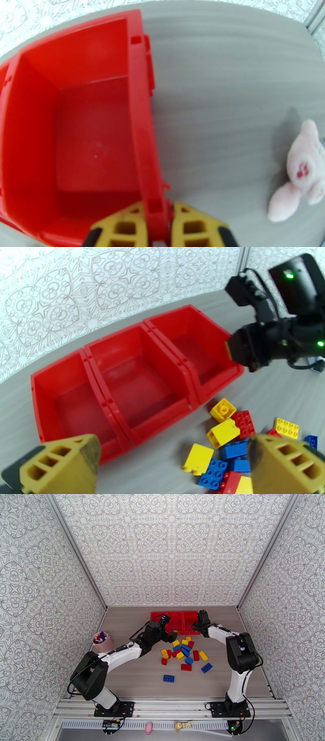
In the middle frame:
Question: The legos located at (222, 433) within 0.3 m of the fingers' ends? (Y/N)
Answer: Y.

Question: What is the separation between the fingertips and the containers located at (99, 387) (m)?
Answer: 0.168 m.

